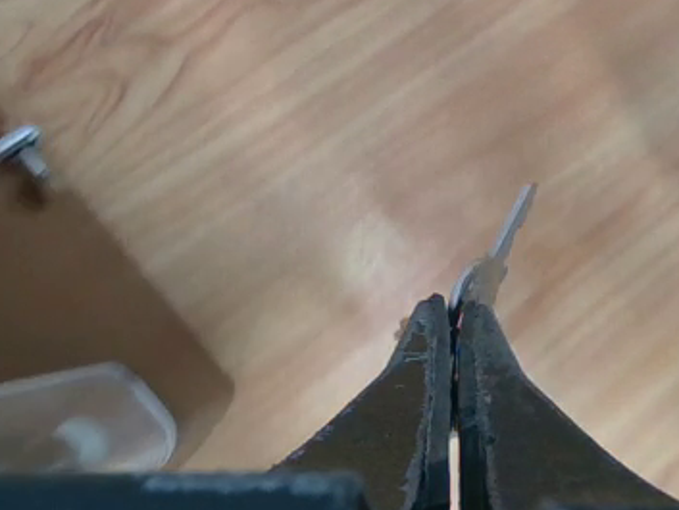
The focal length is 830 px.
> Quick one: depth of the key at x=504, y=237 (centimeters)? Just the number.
22
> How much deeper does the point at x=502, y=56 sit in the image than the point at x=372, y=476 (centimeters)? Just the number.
15
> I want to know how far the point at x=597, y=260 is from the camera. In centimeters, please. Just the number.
23
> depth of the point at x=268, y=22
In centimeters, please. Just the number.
21
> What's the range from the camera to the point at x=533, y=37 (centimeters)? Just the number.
22
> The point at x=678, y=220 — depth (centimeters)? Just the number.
23
